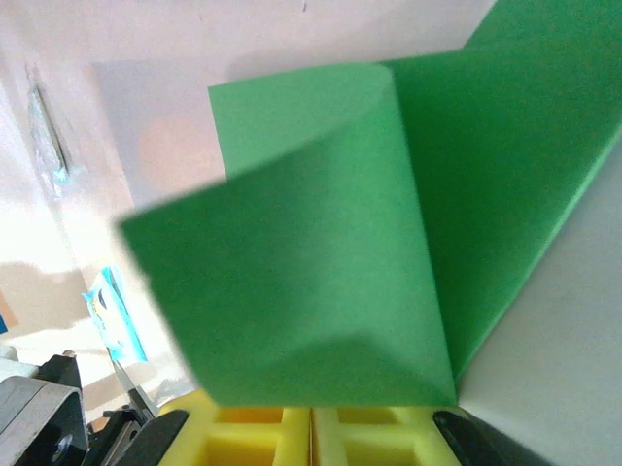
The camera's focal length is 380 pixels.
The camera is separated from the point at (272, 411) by 6.7 cm.
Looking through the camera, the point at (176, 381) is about 26.7 cm away.
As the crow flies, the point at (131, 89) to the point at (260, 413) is 13.4 cm.
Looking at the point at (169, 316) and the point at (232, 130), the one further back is the point at (232, 130).
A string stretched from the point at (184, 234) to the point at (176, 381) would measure 24.6 cm.
